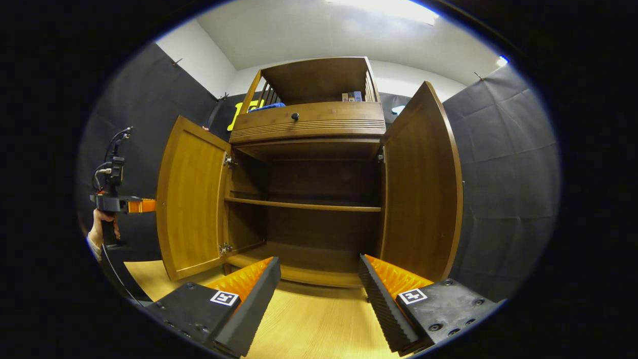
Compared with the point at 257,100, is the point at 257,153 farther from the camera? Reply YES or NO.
NO
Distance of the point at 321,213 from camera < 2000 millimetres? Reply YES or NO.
YES
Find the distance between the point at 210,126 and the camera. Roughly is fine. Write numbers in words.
one thousand one hundred seventeen millimetres
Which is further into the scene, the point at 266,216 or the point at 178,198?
the point at 266,216
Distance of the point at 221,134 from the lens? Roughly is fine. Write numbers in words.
one thousand one hundred three millimetres
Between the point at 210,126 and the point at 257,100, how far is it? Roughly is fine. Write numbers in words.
four hundred eighty millimetres
